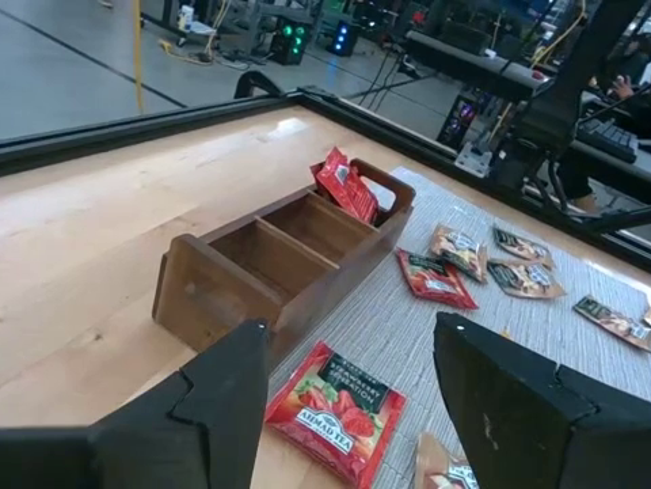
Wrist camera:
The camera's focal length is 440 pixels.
At what distance from the camera does the wooden tray at pixel x=275, y=258 appear?
A: 56.7 centimetres
B: 15.9 centimetres
C: 8.4 centimetres
D: 30.0 centimetres
D

Give me the range from the camera to the red strawberry-printed packet at pixel x=335, y=406.
A: 51.3 centimetres
B: 24.9 centimetres
B

How far does the wooden tray at pixel x=275, y=258 sit from the red strawberry-printed packet at pixel x=335, y=406?
A: 7.0 centimetres
B: 10.5 centimetres
B

Please determine how far apart the spot at pixel x=227, y=31 and the spot at pixel x=194, y=287 are.
A: 872.5 centimetres
B: 1708.4 centimetres
C: 445.6 centimetres
D: 3344.9 centimetres
C

I want to know how far the spot at pixel x=96, y=405 is from the camera.
A: 34.5 centimetres
B: 57.7 centimetres
C: 20.7 centimetres
D: 96.3 centimetres
C

What depth does the camera see the spot at pixel x=242, y=31 at?
A: 414.0 centimetres
B: 695.5 centimetres
A

